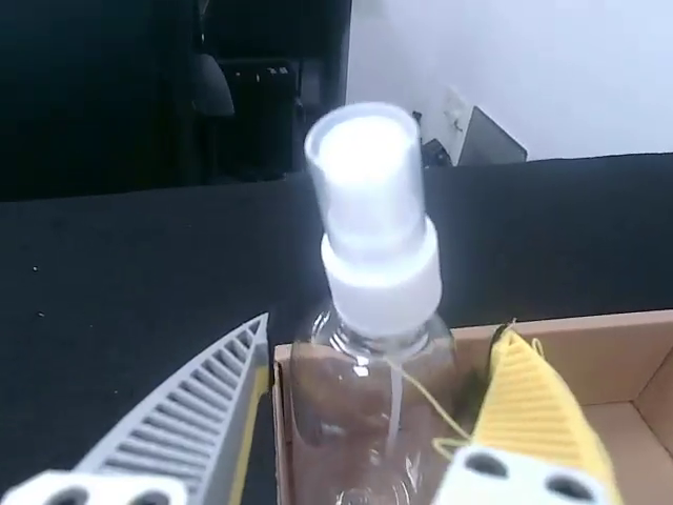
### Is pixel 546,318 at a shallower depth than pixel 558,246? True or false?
true

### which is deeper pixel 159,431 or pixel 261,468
pixel 261,468

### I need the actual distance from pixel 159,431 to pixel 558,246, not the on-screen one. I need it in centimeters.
28.1 centimeters

